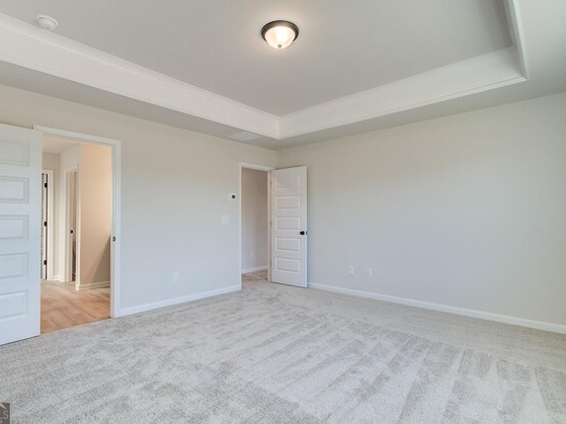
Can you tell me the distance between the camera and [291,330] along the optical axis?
10.7 ft

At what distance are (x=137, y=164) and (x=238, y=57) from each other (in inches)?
74.6

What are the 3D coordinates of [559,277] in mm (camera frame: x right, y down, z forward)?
(2907, 694, 3359)

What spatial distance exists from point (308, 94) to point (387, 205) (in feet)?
6.35

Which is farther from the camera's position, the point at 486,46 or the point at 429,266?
the point at 429,266

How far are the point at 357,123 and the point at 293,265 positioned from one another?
2.62m

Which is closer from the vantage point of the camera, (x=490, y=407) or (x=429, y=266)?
(x=490, y=407)

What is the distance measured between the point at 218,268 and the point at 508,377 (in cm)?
370

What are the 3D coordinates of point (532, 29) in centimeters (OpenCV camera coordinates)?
(178, -130, 227)

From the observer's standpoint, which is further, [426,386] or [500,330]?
[500,330]

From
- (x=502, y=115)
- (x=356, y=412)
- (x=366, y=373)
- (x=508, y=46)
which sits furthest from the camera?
(x=502, y=115)

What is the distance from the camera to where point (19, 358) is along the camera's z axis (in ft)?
8.33

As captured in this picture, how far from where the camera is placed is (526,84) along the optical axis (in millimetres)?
3105

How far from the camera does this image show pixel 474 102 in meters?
3.54

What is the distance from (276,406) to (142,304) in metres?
2.61

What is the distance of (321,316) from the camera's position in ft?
12.3

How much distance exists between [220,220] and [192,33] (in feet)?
9.29

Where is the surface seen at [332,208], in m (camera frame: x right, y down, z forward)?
(0.81, -0.05, 5.11)

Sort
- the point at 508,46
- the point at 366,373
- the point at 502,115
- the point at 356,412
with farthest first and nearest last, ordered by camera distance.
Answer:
the point at 502,115 → the point at 508,46 → the point at 366,373 → the point at 356,412

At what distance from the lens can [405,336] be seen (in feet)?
10.4

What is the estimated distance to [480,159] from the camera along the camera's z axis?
3.77 metres

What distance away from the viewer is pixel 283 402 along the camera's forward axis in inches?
80.0

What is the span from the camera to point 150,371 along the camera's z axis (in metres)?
2.38
